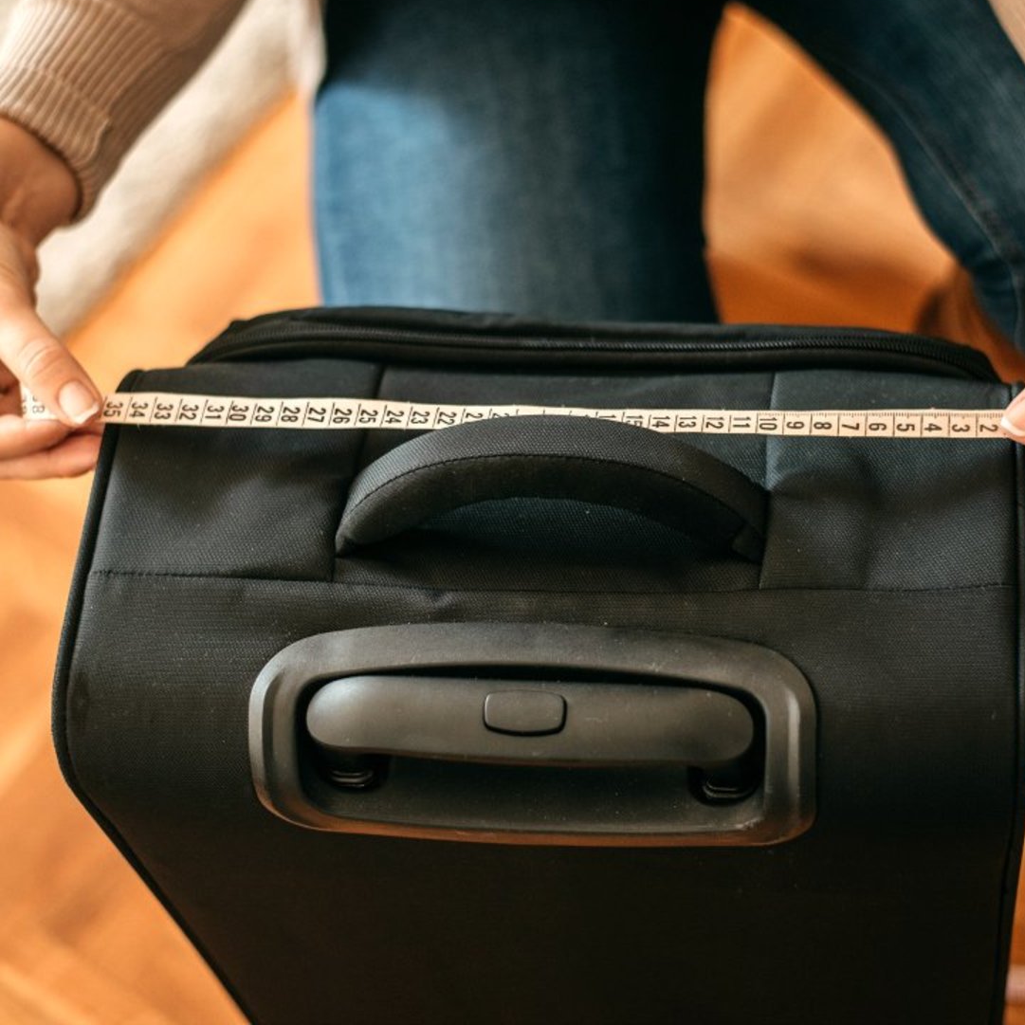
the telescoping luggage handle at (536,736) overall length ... 8.0 inches.
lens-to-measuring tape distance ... 31.3 inches.
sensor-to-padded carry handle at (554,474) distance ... 28.7 inches.
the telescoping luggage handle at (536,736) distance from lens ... 28.3 inches.
